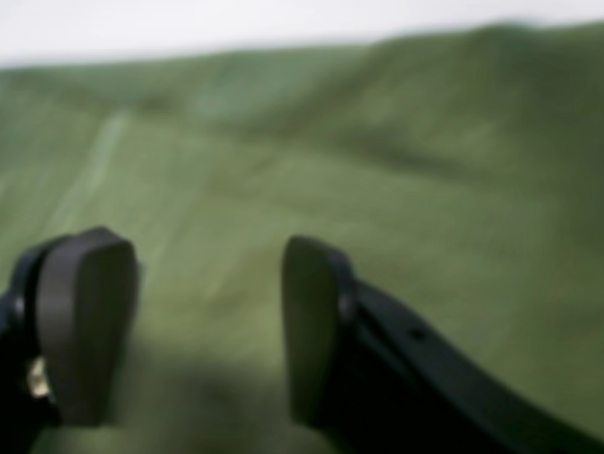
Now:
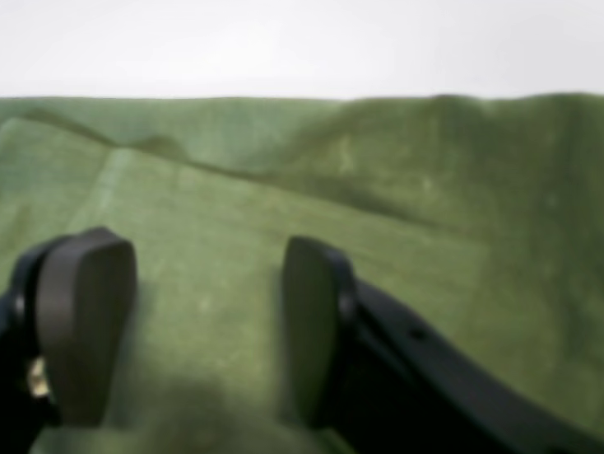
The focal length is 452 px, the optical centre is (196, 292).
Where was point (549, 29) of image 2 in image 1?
out of view
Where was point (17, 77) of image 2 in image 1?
[1, 48]
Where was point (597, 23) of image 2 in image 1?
out of view
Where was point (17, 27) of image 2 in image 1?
out of view
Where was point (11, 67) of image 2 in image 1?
out of view
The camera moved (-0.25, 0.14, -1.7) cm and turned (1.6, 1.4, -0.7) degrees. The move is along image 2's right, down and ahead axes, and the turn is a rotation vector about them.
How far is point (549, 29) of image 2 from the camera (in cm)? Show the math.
Match in image 1: out of view, so can't triangulate
Depth by eye ≈ 14.6 cm
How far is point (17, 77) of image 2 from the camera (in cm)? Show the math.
Match in image 1: (1, 48)
Lens distortion: small
With the camera's turn undone = (1, 48) rotated by (-1.6, -1.4, 0.7) degrees = (-6, 59)
Parallax in x = -6 - 17 = -23 px
Pixels from centre = -6 - 196 = -202 px
Depth = (focal length · move right - pixels from centre · move ahead) / parallax = (452 · (-0.25) - (-202) · (-1.7)) / (-23) = (-113 - 343.4) / (-23) = -456.4 / (-23) = 19.8 cm
